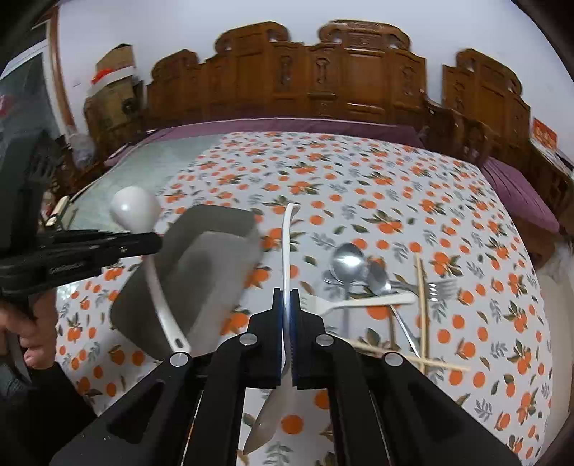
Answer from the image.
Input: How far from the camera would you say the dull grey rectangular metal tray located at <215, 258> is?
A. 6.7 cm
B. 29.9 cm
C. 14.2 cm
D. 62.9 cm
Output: B.
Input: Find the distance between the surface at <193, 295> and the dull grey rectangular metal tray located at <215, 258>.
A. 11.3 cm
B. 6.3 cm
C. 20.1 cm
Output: B.
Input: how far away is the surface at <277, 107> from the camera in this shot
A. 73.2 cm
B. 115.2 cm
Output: B.
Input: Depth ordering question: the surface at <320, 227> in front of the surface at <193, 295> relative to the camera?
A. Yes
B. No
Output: B.
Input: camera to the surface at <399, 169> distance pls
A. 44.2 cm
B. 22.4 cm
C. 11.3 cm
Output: A.
